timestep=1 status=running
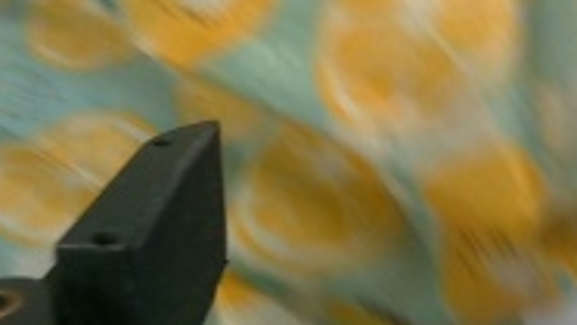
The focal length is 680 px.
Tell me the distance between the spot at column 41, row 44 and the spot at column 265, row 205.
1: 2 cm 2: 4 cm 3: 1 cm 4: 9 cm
4
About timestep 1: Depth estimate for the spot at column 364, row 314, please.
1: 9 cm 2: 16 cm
2
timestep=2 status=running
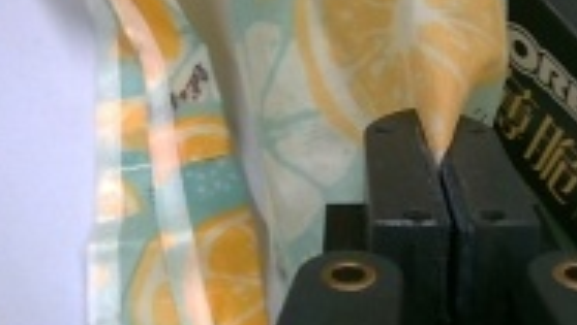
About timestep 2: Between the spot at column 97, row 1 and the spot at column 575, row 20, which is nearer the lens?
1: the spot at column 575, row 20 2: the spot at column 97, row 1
1
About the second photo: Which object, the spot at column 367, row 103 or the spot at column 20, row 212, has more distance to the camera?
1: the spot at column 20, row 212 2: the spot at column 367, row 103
1
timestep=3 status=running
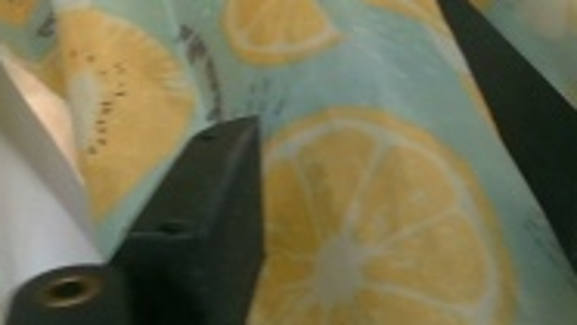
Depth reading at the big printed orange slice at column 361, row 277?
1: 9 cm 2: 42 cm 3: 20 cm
1
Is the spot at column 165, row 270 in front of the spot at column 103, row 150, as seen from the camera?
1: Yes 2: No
1
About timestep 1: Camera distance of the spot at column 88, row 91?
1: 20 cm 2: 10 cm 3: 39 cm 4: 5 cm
1
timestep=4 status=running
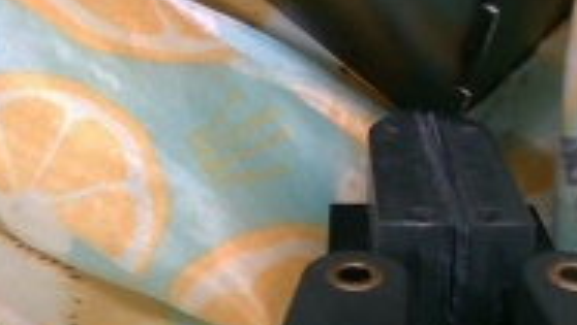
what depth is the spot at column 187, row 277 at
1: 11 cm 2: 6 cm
1
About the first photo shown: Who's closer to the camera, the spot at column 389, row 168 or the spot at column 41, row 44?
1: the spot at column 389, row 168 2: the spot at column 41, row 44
1
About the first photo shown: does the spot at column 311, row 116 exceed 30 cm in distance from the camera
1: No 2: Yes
1
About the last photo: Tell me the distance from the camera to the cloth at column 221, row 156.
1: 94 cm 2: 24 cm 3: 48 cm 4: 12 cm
4
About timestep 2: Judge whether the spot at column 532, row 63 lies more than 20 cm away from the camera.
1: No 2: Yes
1
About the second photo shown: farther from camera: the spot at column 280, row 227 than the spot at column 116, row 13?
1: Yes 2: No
2
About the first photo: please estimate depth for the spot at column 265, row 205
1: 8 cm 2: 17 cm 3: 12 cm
2
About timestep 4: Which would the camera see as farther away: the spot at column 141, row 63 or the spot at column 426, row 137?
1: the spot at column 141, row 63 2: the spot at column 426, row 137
1
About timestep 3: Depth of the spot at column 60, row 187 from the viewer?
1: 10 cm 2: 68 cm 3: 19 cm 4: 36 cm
3
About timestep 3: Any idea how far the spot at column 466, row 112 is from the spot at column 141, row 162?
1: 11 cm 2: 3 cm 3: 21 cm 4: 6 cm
4
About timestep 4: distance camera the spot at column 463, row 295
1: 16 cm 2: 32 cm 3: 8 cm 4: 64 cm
3
